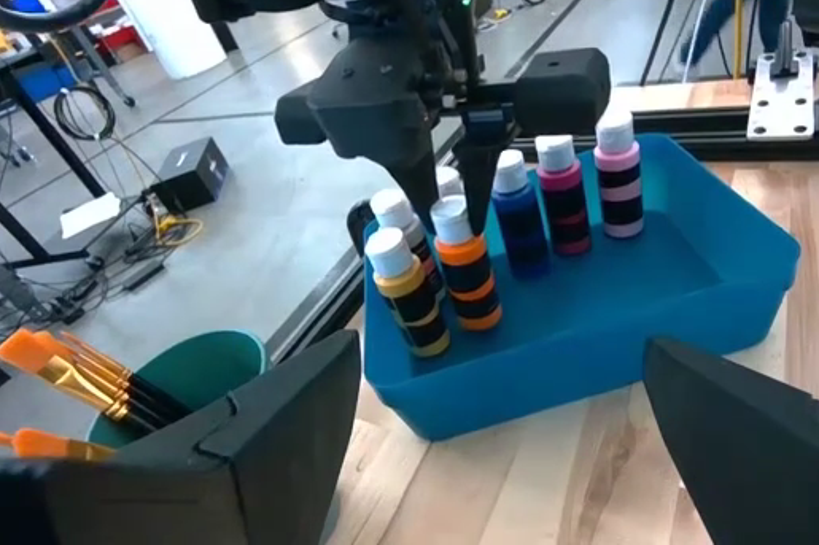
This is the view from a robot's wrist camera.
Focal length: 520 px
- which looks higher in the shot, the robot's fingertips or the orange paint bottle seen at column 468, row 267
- the orange paint bottle seen at column 468, row 267
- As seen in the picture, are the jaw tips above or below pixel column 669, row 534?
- above
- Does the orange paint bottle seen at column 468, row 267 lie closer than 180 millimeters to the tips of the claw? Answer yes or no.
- no
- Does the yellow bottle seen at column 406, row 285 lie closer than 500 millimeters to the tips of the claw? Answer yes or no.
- yes
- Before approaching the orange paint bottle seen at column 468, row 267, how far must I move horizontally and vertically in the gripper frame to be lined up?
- left 3 millimeters and down 64 millimeters
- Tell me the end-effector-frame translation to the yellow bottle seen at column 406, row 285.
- left 44 millimeters, down 73 millimeters and forward 217 millimeters
